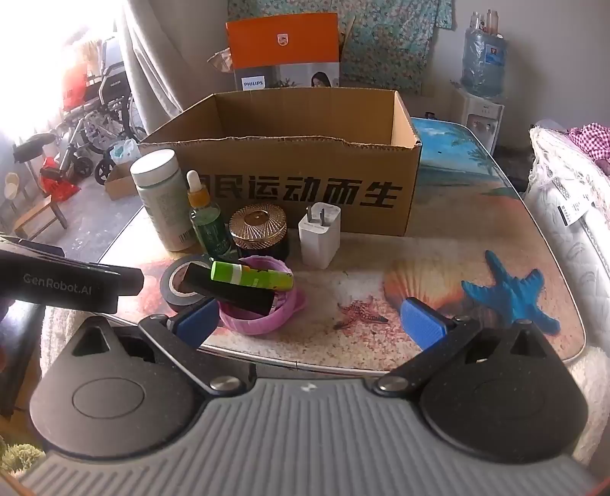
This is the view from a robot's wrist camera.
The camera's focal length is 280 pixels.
Operator: From where this photo was taken, how far away is point 402,459, in inches? Answer in JSON.
Robot: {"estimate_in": 1.3}
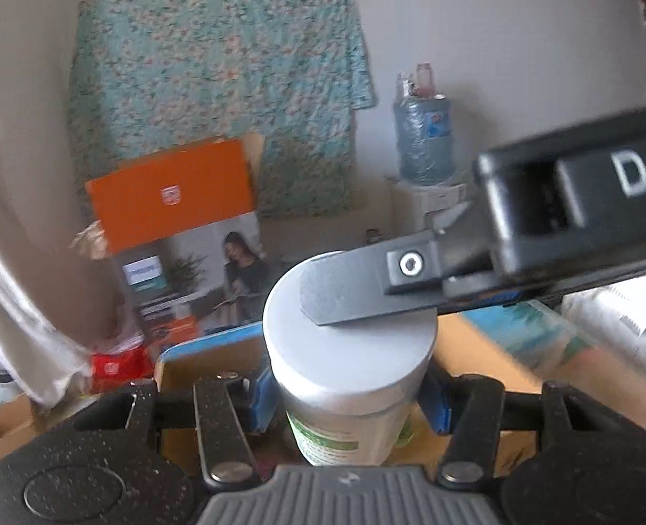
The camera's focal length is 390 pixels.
Operator: From where this photo was taken, how far away is point 317,166, in inches? Answer in JSON.
Robot: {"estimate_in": 69.8}
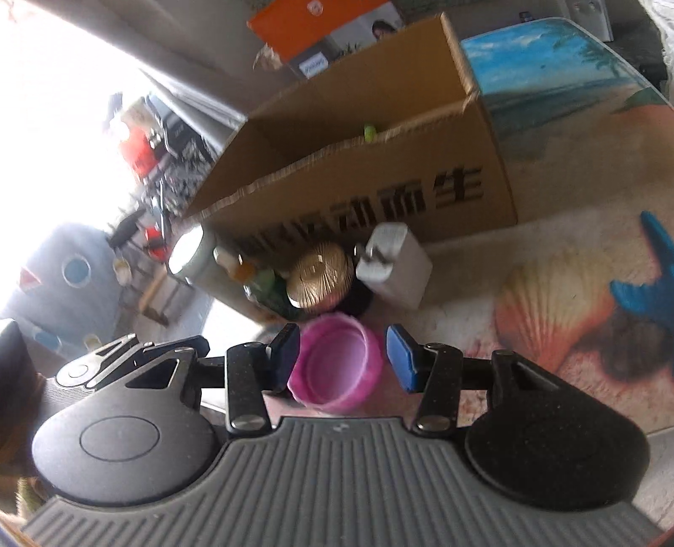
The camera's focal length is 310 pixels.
Operator: From where this photo was taken, how far away is point 598,140, in inches? Answer in JSON.
Robot: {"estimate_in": 7.8}
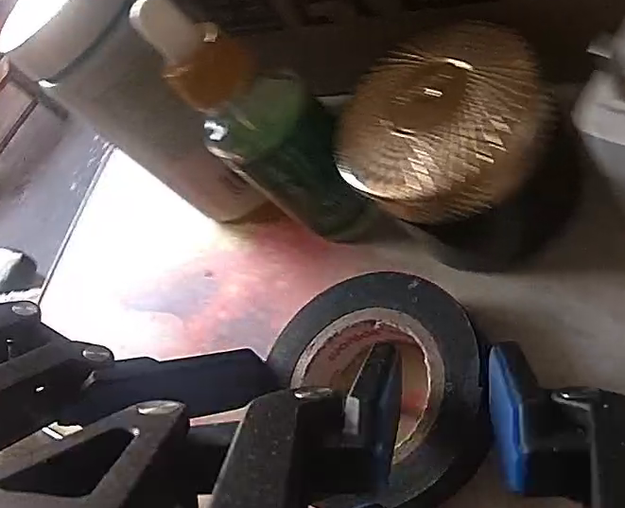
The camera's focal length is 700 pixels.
Operator: From where this photo was taken, how far away is point 613,493, in inches? Answer in JSON.
Robot: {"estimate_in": 2.6}
